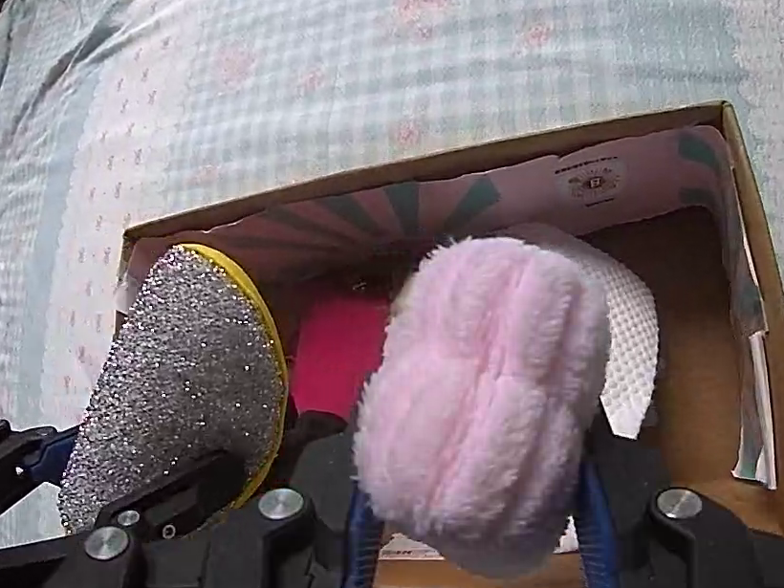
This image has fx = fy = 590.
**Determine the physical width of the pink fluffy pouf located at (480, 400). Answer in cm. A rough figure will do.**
Approx. 4 centimeters.

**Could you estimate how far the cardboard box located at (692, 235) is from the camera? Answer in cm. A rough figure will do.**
Approx. 28 centimeters.

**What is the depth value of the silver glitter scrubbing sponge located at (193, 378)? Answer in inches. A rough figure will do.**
Approx. 6 inches.

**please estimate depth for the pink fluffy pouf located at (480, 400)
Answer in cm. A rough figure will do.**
Approx. 9 centimeters.

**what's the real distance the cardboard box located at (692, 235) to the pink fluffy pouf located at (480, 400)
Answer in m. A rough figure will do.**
Approx. 0.22 meters.

